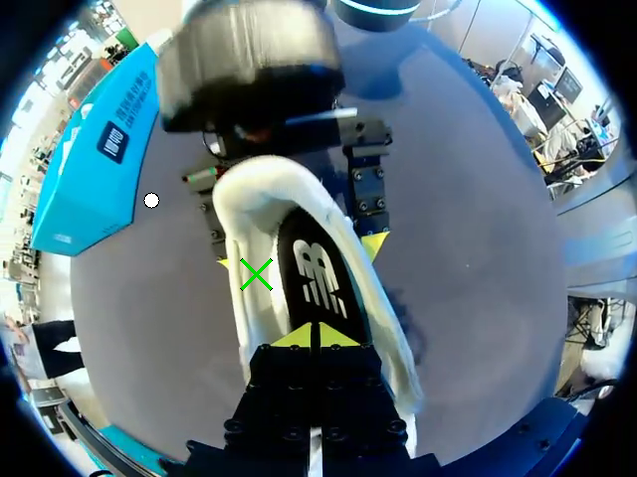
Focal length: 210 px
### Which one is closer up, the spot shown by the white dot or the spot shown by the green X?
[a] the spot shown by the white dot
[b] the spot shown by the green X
b

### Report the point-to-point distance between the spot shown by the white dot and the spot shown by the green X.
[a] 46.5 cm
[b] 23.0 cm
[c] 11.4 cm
b

